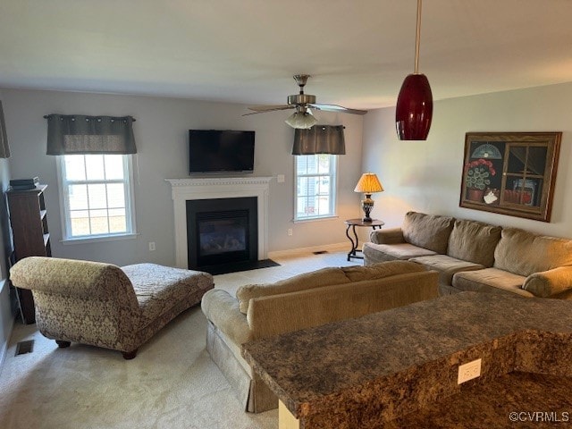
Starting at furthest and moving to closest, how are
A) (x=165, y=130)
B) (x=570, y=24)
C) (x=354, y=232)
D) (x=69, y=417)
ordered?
(x=354, y=232), (x=165, y=130), (x=69, y=417), (x=570, y=24)

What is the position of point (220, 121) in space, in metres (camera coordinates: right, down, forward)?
(-0.93, -1.33, 5.54)

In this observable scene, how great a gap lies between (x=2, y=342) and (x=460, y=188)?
17.1ft

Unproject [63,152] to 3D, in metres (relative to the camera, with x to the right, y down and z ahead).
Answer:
(-2.63, -0.74, 4.62)

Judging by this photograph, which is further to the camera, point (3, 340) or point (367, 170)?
point (367, 170)

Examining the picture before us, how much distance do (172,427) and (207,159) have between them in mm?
3672

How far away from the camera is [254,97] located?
5.01m

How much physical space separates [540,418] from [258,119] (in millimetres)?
5199

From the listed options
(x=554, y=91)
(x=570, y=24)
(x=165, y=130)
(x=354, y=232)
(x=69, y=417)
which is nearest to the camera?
(x=570, y=24)

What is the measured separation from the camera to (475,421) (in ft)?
3.89

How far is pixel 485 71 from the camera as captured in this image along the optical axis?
3.26 meters

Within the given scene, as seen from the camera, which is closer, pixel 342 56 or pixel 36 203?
pixel 342 56

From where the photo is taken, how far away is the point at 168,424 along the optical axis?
251 centimetres

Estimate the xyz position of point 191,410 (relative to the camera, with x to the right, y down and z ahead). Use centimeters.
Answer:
(-64, 133, 264)

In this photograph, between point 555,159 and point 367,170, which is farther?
point 367,170

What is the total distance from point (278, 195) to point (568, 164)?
3.73 metres

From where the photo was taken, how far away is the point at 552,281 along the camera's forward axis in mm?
3391

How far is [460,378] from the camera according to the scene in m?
1.30

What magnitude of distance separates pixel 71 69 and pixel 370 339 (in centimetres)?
328

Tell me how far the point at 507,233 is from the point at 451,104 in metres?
1.85

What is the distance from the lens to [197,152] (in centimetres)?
536

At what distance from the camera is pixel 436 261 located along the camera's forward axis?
14.8ft

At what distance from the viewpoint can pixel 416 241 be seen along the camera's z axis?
5.29m
